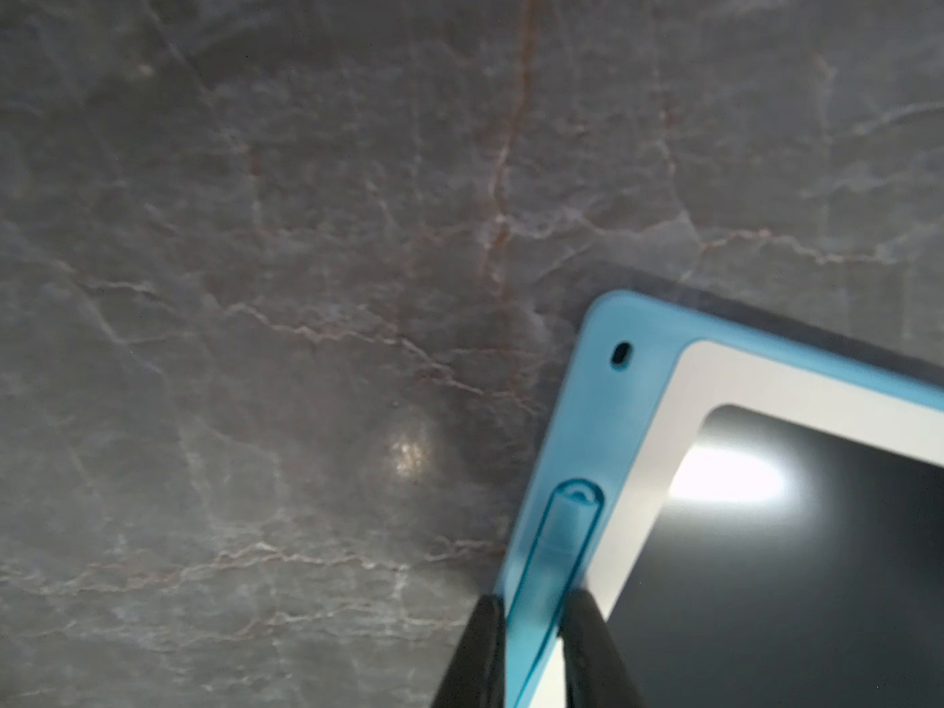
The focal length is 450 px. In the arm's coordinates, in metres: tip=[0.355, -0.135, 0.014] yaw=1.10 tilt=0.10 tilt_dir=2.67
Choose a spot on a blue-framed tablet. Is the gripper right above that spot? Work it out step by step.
Blue-framed tablet: at (867, 559)
Where the gripper would land: (521, 617)
Error right in the image ~ 0.067 m
Error up in the image ~ 0.017 m
Image right, in the arm's axes = (cos(yaw), sin(yaw)) = (cos(1.10), sin(1.10)) = (0.454, 0.891)
Image up, in the arm's axes = (-sin(yaw), cos(yaw)) = (-0.891, 0.454)
Move = error right * image right + error up * image up = 0.067 * (0.454, 0.891) + 0.017 * (-0.891, 0.454) = (0.015, 0.067) m
New position = tip + move = (0.355, -0.135) + (0.015, 0.067) = (0.370, -0.068) m
Length of the move = sqrt(0.015**2 + 0.067**2) = 0.069 m
Lined up (within 0.02 m)? 0.069 >= 0.02, so no
